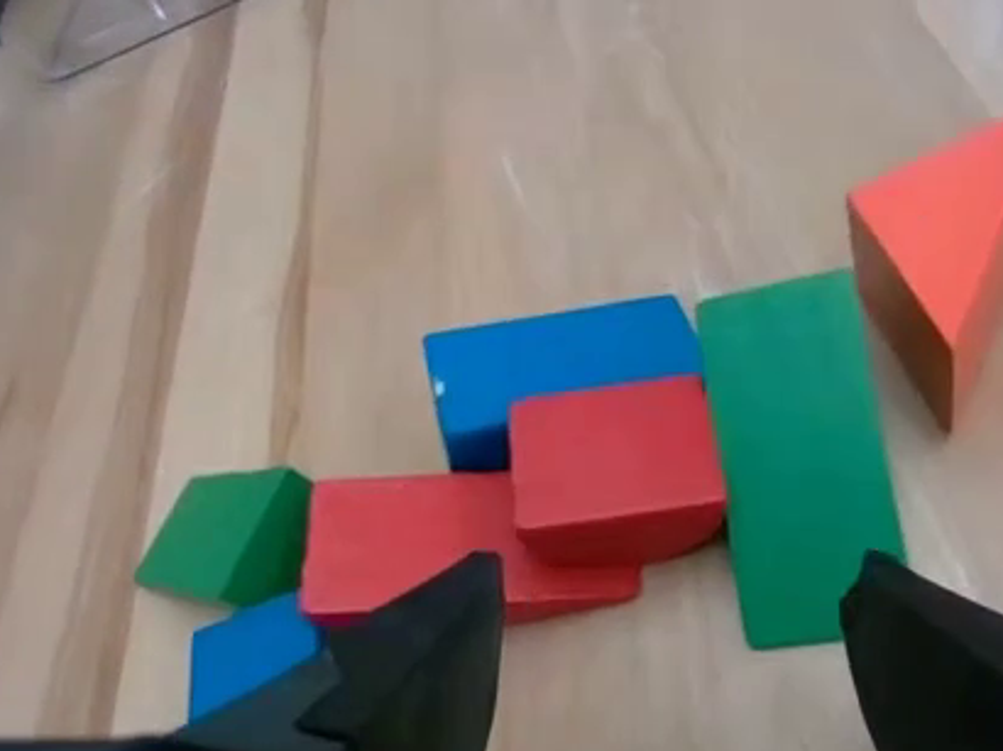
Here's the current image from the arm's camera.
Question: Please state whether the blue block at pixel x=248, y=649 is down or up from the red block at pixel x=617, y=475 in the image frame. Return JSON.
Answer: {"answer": "down"}

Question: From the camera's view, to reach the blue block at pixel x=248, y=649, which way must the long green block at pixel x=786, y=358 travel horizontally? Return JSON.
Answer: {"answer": "left"}

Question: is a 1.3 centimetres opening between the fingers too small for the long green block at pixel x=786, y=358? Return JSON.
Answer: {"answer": true}

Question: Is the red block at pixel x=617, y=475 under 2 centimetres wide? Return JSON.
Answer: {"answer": false}

